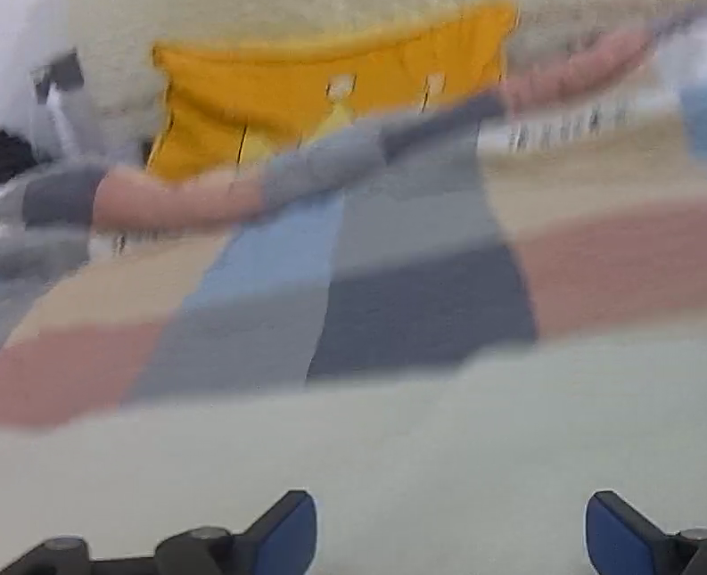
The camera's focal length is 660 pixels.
<question>Can you tell how far the patchwork cover seen at (420, 292) is from the camera? Tell me briefly.</question>
<answer>The patchwork cover seen at (420, 292) sits about 21.3 in away.</answer>
<question>Distance, the yellow pillow seen at (331, 80) to the spot at (102, 67)? Tell me briefly.</question>
<answer>About 22.4 in, straight-line.</answer>
<question>Which is closest to the camera between the spot at (102, 67) and the yellow pillow seen at (331, 80)? Tell me briefly.</question>
<answer>I'd say the yellow pillow seen at (331, 80).</answer>
<question>Please report the distance between the lens and the spot at (345, 328). Tell me briefly.</question>
<answer>About 20.6 in from the camera.</answer>
<question>Compute the depth of the spot at (586, 319) in camera coordinates. Tell me briefly.</question>
<answer>Approximately 17.0 in.</answer>
<question>The spot at (102, 336): more than 50 in from the lens or not? Yes or no?</question>
<answer>no</answer>
<question>Does the gap between the lens and the spot at (281, 54) exceed 18 in? Yes or no?</question>
<answer>yes</answer>
